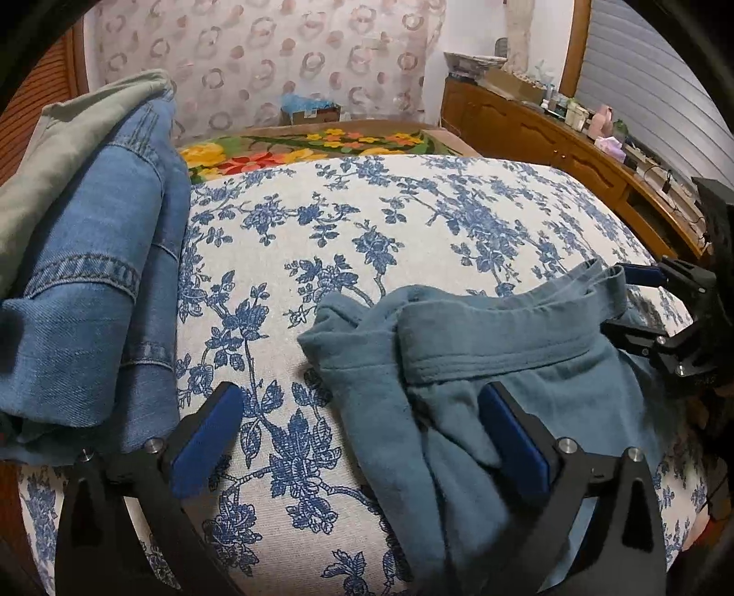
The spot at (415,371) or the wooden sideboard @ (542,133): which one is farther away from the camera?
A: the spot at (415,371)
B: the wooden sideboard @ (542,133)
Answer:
B
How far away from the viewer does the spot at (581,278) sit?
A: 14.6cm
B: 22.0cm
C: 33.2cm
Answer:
A
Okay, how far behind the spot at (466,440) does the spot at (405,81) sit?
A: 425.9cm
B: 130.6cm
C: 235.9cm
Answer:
B
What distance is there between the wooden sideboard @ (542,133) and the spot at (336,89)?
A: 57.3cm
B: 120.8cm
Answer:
B
